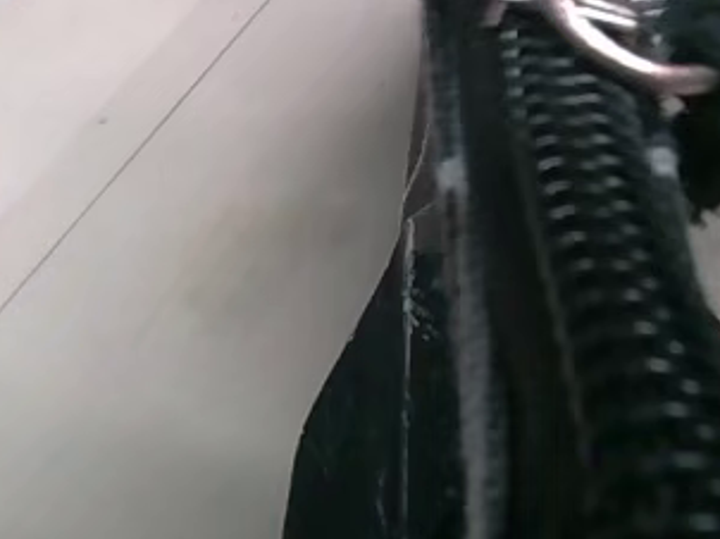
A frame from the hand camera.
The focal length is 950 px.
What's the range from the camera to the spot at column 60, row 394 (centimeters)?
Approximately 20.2 cm.
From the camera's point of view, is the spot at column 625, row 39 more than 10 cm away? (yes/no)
no
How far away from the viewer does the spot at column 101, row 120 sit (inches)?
Maybe 10.3 in.
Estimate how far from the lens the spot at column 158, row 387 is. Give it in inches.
Somewhere near 7.7 in.
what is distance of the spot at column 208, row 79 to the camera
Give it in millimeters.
It's roughly 260 mm from the lens.
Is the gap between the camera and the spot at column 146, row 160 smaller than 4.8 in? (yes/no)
no
